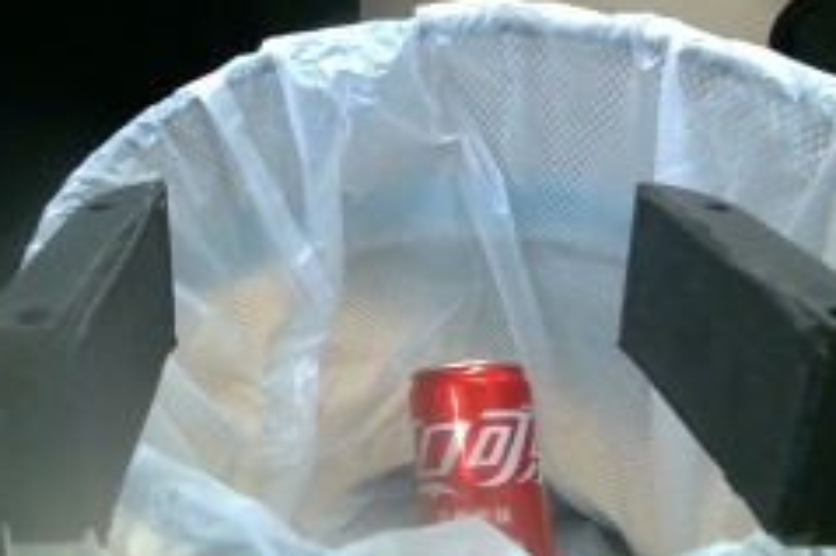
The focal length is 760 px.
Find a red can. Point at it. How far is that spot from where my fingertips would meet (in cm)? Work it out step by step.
Where the fingertips would meet: pixel (391, 229), depth ≈ 11.2 cm
Red can: pixel (484, 459), depth ≈ 33.4 cm
Ahead = object depth - fingertip depth = 33.4 - 11.2 = 22.2 cm
Right of the fingertips ≈ 5.9 cm
Down from the fingertips ≈ 11.5 cm
Straight-line distance = sqrt(ahead^2 + right^2 + down^2) = sqrt(22.2^2 + 5.9^2 + 11.5^2) = 25.7 cm
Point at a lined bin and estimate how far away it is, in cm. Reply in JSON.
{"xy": [362, 117], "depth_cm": 29.6}
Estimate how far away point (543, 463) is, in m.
0.392
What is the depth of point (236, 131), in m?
0.286
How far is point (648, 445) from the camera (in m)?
0.345
